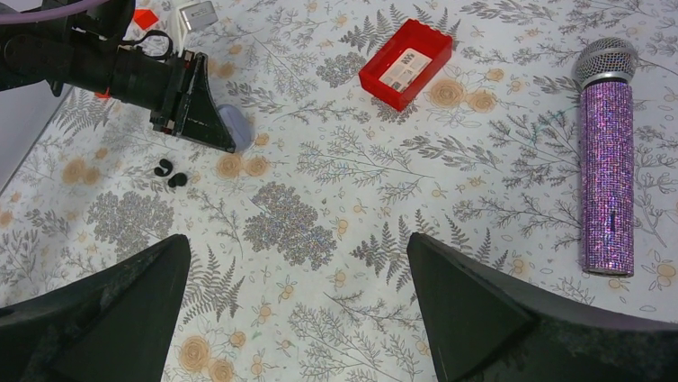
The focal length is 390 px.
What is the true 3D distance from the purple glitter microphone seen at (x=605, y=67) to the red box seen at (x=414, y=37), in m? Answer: Around 0.204 meters.
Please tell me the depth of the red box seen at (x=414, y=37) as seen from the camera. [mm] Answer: Around 487 millimeters.
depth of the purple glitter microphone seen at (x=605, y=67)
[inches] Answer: Around 14.8 inches.
